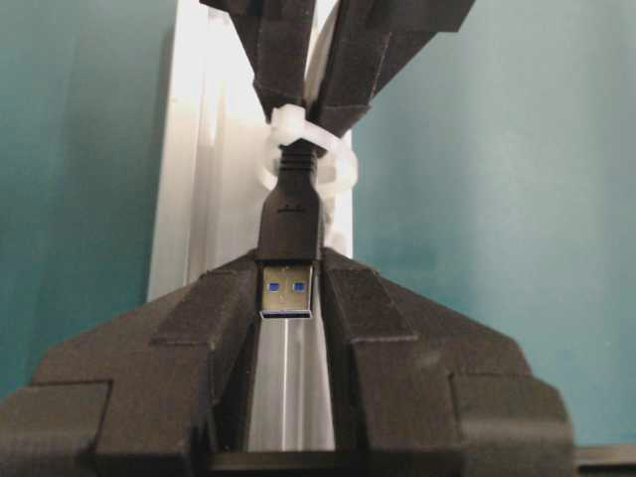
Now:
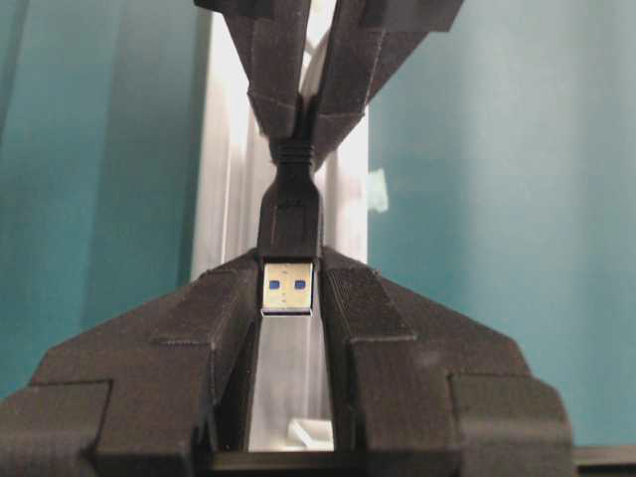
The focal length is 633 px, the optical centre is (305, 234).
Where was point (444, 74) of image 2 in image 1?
[437, 183]
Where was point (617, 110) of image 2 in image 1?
out of view
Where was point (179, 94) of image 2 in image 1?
[124, 215]
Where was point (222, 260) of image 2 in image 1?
hidden
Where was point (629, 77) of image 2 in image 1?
out of view
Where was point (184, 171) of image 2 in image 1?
[127, 309]
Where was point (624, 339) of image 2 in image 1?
out of view
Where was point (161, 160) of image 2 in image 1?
[100, 296]
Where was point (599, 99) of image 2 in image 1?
[622, 209]
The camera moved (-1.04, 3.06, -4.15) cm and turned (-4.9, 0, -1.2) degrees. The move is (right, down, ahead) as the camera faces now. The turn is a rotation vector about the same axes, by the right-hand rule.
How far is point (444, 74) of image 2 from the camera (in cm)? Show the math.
In image 1: (437, 183)
Lens distortion: small
Corrected for the turn = (437, 183) rotated by (4.9, 0, 1.2) degrees = (440, 131)
Shift in y = 131 − 74 = 57 px
Pixels from centre = 131 − 234 = -103 px
Depth = (focal length × move down − pixels from centre × move ahead) ÷ shift = (633 × 3.06 − (-103) × (-4.15)) ÷ 57 = (1936.98 − 427.45) ÷ 57 = 1509.53 ÷ 57 = 26.5 cm
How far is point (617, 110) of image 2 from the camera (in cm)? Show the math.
In image 1: out of view, so can't triangulate
Depth ≈ 25.9 cm
